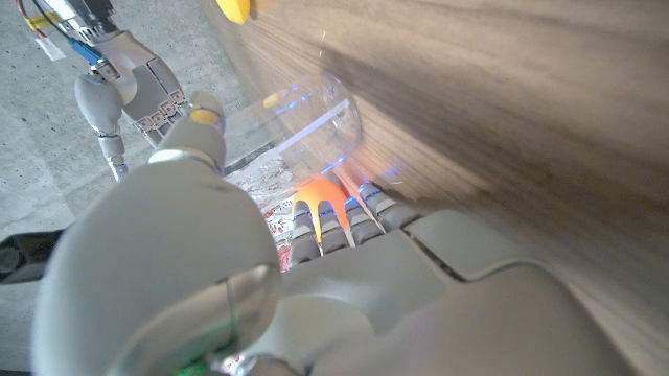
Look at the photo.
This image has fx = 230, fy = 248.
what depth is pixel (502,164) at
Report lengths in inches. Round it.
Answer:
about 3 in
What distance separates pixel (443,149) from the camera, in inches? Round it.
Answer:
about 4 in
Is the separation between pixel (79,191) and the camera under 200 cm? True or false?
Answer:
true
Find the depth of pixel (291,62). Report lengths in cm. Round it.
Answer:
about 22 cm
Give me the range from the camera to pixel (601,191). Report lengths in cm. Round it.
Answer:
about 6 cm
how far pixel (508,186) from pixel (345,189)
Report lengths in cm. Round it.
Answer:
about 21 cm
